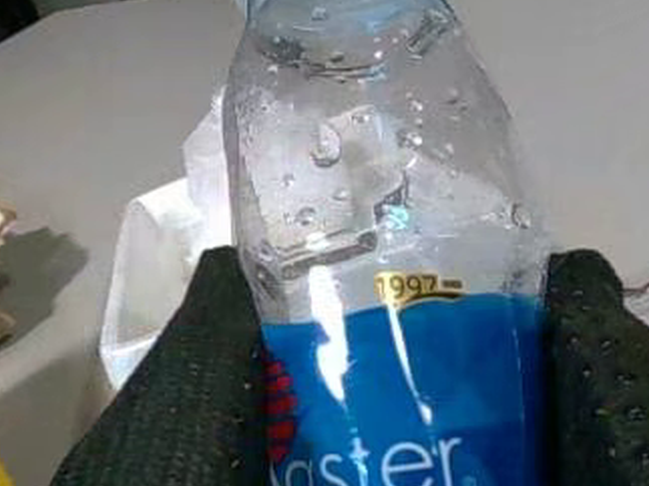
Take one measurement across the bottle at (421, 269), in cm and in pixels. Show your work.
Real size ≈ 3.2 cm
Opposite edges: (249, 278), (544, 264)
Size in pixels = √((544 − 249)² + (278 − 264)²) = 295 px
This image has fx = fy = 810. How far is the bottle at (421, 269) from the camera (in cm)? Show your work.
Distance = focal length × real size / size in pixels = 810 × 3.2 / 295 = 8.8 cm
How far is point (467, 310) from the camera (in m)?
0.077
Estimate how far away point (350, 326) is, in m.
0.076
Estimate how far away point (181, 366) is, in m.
0.073
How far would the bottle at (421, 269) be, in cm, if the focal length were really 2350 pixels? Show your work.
Distance = focal length × real size / size in pixels = 2350 × 3.2 / 295 = 25.5 cm
